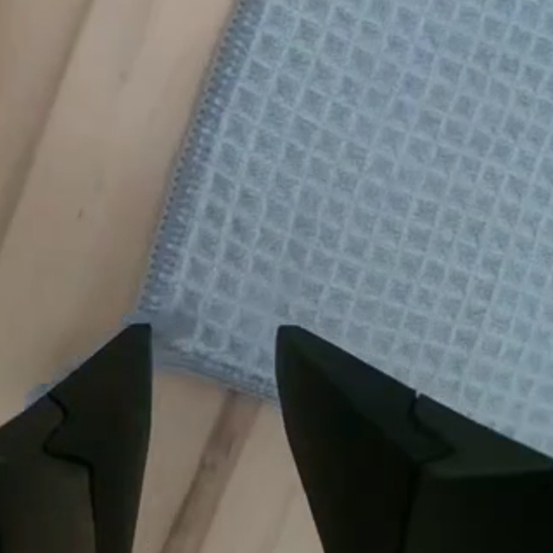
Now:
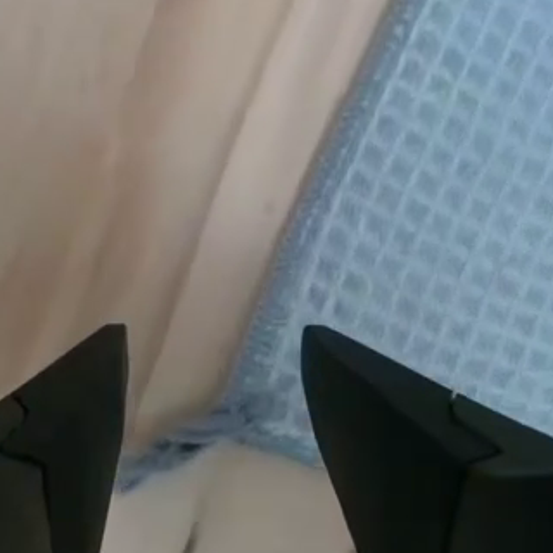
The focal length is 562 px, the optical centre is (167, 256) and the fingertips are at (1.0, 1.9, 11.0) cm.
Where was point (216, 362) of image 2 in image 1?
[120, 277]
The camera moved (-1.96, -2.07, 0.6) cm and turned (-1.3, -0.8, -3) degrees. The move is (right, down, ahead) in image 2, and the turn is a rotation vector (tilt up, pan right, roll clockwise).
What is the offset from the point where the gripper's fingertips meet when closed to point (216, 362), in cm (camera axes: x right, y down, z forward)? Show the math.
Match in image 1: (120, 277)
Lens distortion: small
Corrected for the turn = (120, 277) rotated by (1.3, 0.8, 3) degrees = (127, 262)
Disparity in y = 262 - 362 = -100 px
Pixels from centre = 262 - 256 = 6 px
Depth = (focal length · move down - pixels from centre · move ahead) / disparity = (562 · (-2.07) - 6 · 0.6) / (-100) = (-1163.34 - 3.6) / (-100) = -1166.94 / (-100) = 11.7 cm
Right of the camera = (x - centre x) · depth / focal length = (216 - 167) · 11.7 / 562 = 1.0 cm
Down from the camera = (y - centre y) · depth / focal length = (362 - 256) · 11.7 / 562 = 2.2 cm
From the fingertips = (right, down, depth) - fingertips = (1.0, 2.2, 11.7) - (1.0, 1.9, 11.0) = (0.0, 0.3, 0.7) cm
Would closing now pinch that exact spot? maybe
